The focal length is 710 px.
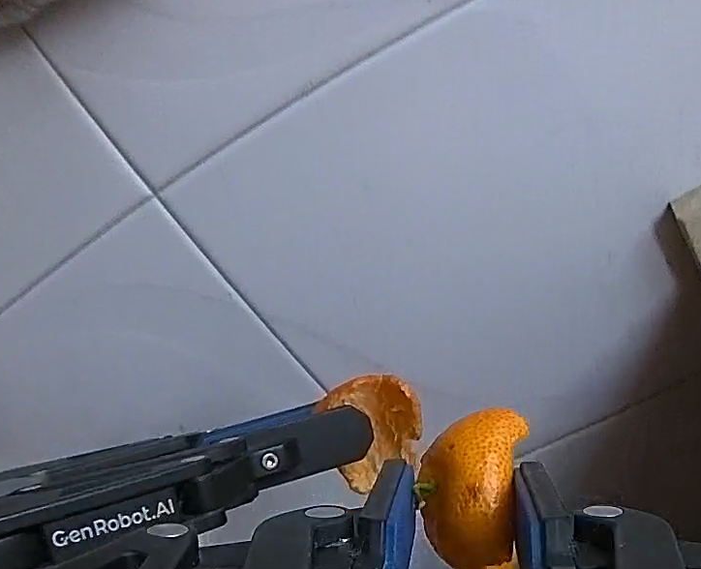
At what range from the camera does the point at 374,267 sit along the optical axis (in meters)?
0.344

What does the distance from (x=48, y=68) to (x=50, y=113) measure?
2.2 centimetres

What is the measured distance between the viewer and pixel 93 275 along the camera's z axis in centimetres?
35.2

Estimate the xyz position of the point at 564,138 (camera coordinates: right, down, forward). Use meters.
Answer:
(0.092, -0.065, 0.303)

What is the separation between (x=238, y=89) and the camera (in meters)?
0.298

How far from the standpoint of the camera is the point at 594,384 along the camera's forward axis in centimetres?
37.7

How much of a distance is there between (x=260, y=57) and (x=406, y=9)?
0.062 m

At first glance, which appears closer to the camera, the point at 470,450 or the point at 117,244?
the point at 470,450

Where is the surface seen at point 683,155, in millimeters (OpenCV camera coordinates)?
(150, -61, 302)

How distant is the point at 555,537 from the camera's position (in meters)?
0.094

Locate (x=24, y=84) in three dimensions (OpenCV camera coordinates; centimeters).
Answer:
(-15.0, -9.0, 29.6)

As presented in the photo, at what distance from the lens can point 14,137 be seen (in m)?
0.311

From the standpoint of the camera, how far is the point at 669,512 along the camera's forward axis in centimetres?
43.4

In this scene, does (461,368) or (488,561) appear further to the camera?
(461,368)

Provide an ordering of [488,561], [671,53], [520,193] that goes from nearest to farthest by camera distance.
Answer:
[488,561]
[671,53]
[520,193]

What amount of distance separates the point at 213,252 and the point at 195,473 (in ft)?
0.535

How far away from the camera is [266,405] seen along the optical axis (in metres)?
0.396

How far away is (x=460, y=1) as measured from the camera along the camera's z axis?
27.3 centimetres

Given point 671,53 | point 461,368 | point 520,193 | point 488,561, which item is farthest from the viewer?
point 461,368

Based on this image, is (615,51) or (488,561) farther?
(615,51)

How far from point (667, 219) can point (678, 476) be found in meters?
0.189

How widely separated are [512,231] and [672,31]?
0.118 m

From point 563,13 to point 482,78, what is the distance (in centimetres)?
4.4
